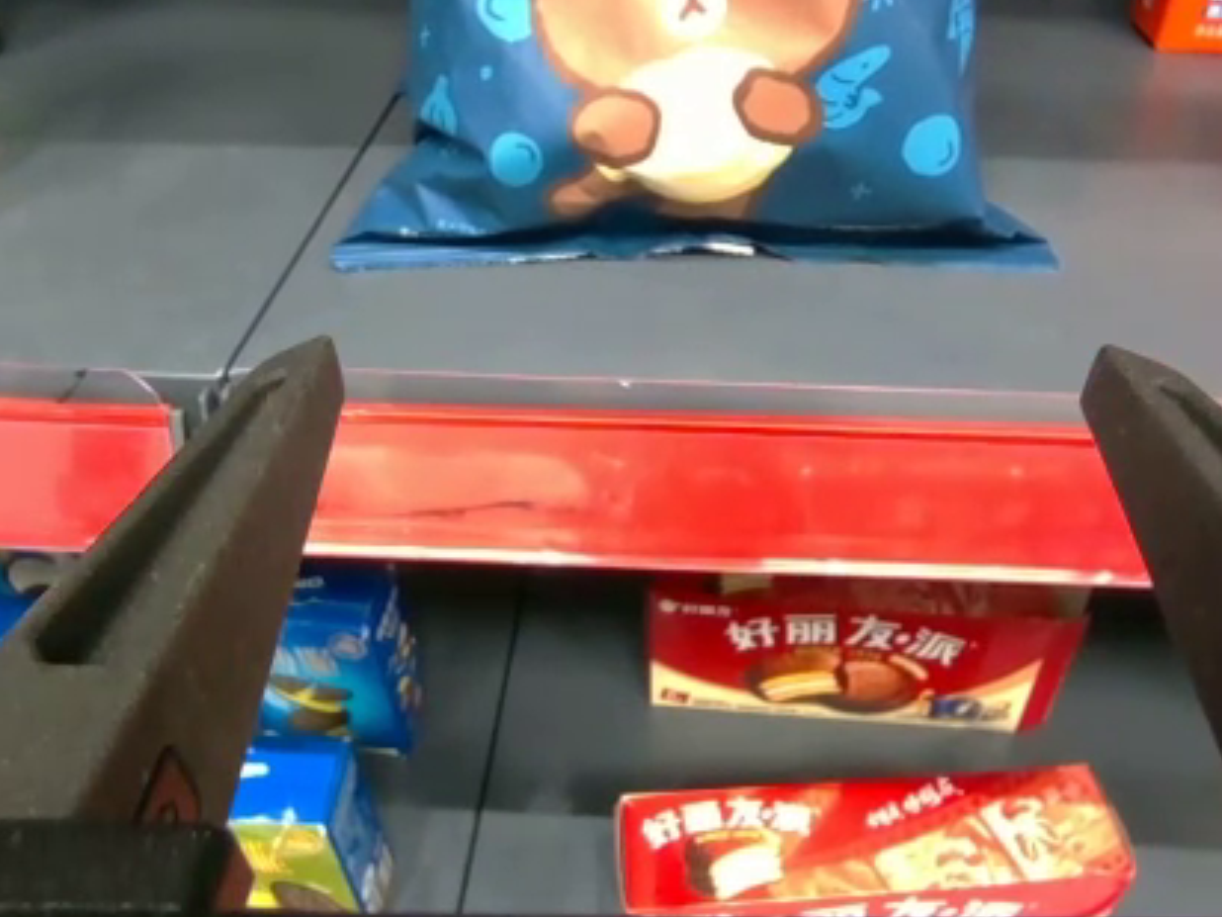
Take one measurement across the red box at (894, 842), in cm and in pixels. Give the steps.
Real span ~ 25.2 cm
Endpoints: (618, 842), (1128, 842)
Apparent span = 1128 - 618 = 510 px
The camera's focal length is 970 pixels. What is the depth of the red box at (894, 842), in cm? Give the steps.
Distance from the camera = focal length * real span / apparent span = 970 * 25.2 / 510 = 47.9 cm
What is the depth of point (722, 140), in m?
0.267
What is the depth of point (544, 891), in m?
0.547
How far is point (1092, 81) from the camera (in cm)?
41.2
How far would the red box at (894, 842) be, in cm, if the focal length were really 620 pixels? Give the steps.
Distance from the camera = focal length * real span / apparent span = 620 * 25.2 / 510 = 30.6 cm
